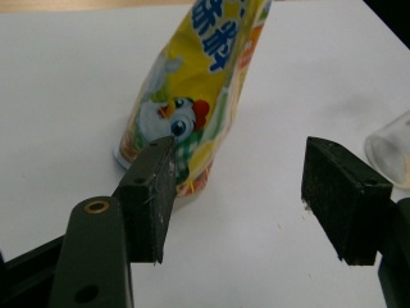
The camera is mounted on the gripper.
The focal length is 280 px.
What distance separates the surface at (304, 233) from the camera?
around 24.3 cm
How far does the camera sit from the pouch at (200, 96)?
around 14.8 cm
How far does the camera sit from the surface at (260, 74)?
around 33.0 cm
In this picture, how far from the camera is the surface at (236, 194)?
around 23.7 cm
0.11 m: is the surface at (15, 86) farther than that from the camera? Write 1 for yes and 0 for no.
1
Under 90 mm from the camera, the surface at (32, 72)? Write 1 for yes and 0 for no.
0
